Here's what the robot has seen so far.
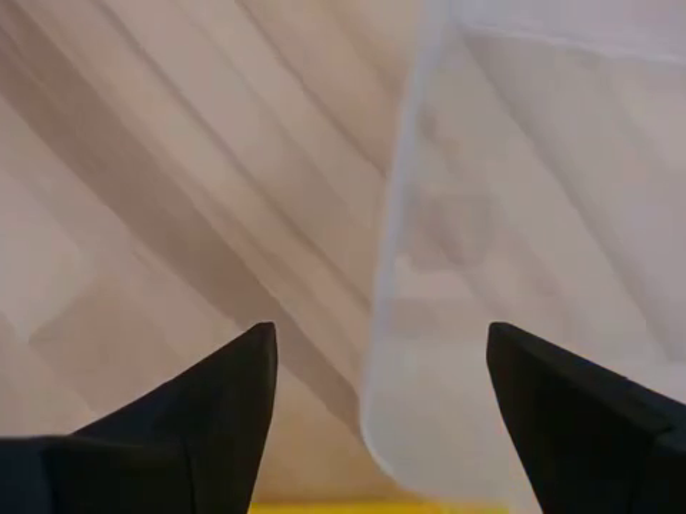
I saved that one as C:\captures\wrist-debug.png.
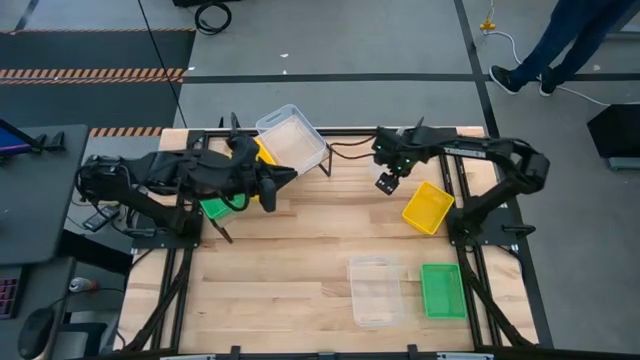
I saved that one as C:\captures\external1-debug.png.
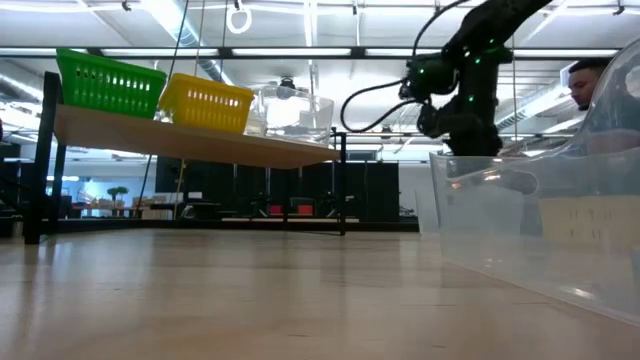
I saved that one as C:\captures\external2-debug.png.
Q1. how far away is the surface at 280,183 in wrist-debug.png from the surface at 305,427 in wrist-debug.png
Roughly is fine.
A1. 10 cm

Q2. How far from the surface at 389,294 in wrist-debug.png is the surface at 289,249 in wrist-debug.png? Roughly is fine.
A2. 4 cm

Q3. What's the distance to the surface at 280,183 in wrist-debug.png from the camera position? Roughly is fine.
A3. 18 cm

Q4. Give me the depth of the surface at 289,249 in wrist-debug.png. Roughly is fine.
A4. 18 cm

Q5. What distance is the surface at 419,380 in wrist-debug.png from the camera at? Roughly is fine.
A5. 19 cm

